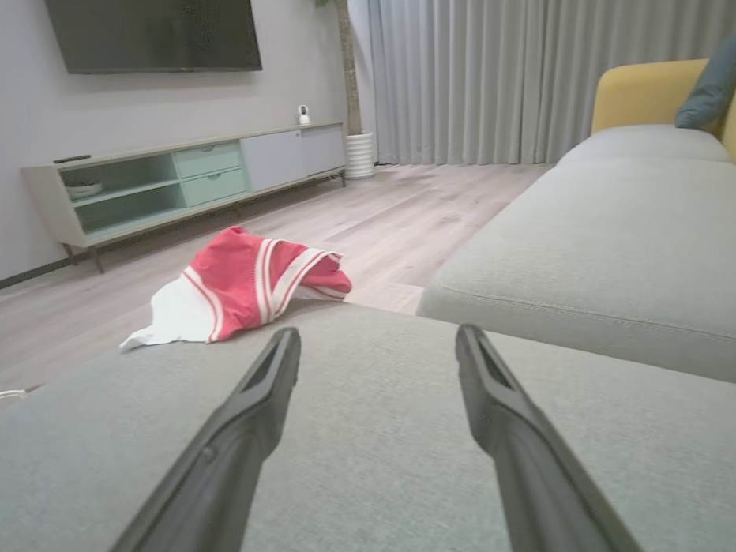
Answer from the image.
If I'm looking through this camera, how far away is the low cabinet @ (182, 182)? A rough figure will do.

2.2 meters

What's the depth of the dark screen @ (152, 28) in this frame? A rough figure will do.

2.2 meters

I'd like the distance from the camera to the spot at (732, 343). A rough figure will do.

0.4 meters

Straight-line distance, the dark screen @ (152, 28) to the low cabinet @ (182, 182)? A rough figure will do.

0.9 meters

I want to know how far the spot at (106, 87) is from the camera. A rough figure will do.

2.1 meters

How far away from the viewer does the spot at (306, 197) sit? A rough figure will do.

3.1 meters

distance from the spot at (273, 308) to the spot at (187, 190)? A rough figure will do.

2.0 meters

